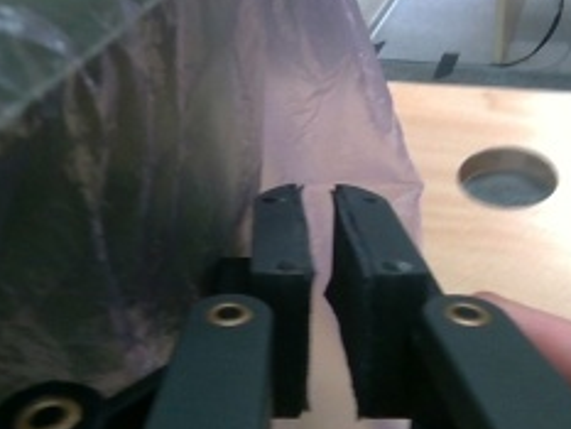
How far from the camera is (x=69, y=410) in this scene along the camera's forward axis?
0.192ft

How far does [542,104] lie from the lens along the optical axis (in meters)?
0.33

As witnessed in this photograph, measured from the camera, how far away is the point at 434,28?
5.556ft

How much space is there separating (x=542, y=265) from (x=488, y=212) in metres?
0.04

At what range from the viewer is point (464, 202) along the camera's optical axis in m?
0.28

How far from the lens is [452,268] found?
257mm

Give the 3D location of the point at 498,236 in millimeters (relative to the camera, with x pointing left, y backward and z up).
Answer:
(-105, -264, -11)

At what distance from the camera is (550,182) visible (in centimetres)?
28.2

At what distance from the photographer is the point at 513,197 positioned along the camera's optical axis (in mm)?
281

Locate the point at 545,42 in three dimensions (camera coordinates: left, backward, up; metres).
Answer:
(-0.734, -1.502, 0.486)

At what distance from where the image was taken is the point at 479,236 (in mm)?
267

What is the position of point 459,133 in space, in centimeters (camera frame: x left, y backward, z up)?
(-10.6, -32.6, 4.9)

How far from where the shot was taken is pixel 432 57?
1.57 m

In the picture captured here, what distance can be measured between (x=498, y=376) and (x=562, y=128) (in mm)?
294

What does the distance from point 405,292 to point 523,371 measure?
0.02 meters

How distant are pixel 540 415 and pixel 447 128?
0.30 meters
